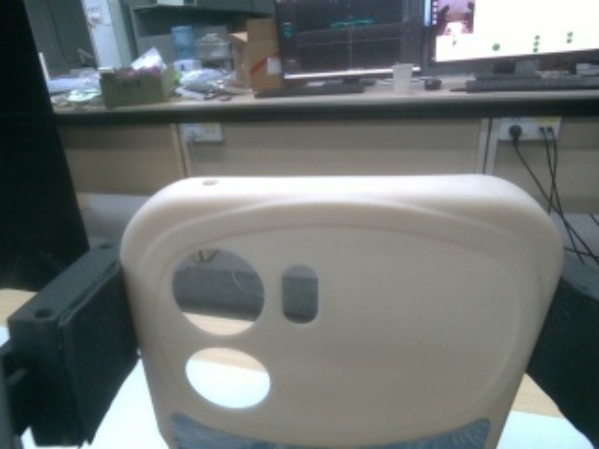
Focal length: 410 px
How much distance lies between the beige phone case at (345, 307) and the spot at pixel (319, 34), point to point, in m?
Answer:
1.858
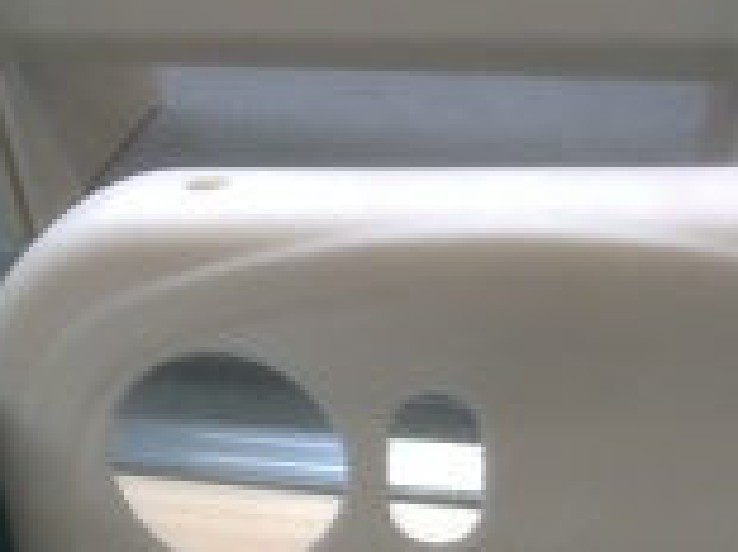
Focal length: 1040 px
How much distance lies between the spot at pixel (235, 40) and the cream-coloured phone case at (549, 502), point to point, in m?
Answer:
1.560
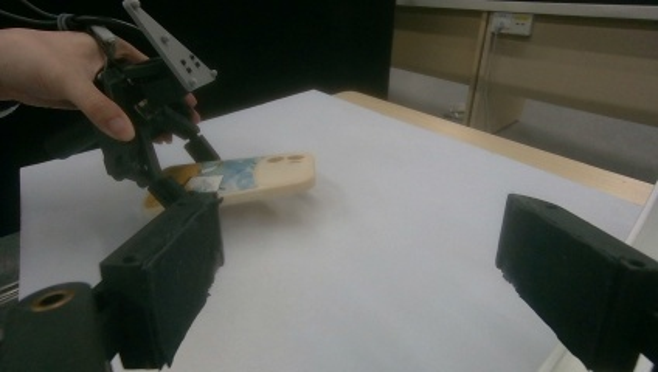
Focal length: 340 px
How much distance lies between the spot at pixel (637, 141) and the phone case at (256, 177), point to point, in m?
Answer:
2.307
